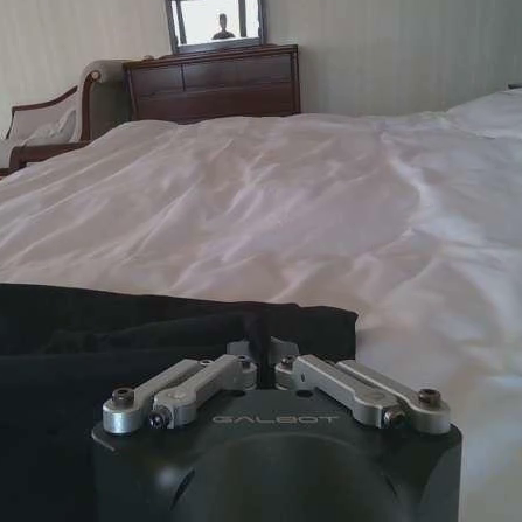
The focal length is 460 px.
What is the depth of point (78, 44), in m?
3.481
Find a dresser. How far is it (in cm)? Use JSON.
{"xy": [251, 81], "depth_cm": 294.9}
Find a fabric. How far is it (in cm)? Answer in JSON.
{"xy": [438, 224], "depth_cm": 55.4}
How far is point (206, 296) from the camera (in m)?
0.445
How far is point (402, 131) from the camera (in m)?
1.241
